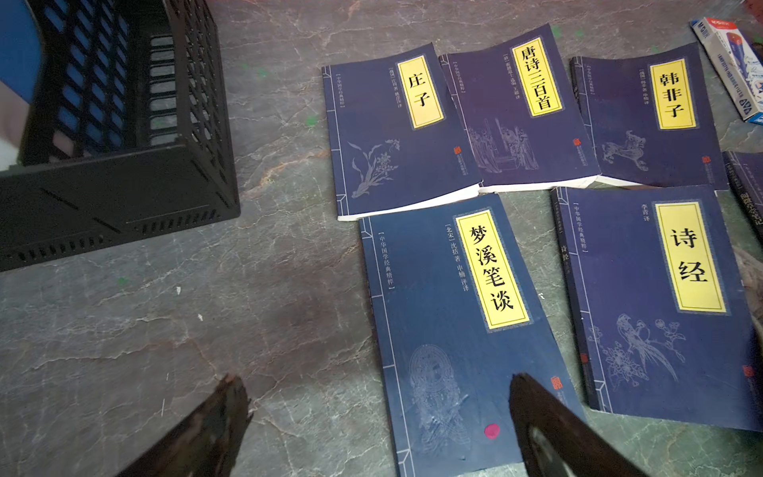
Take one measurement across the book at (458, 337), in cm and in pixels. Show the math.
Physical size: about 12.9 cm
Opposite edges: (380, 352), (548, 321)
Apparent size = sqrt((548 - 380)^2 + (352 - 321)^2) = 171 px
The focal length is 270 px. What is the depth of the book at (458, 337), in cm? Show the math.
Depth = focal length * physical size / apparent size = 270 * 12.9 / 171 = 20.4 cm
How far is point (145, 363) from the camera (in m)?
0.193
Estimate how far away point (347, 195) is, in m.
0.247
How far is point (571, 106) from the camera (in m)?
0.290
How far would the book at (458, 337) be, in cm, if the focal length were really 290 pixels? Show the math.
Depth = focal length * physical size / apparent size = 290 * 12.9 / 171 = 21.9 cm
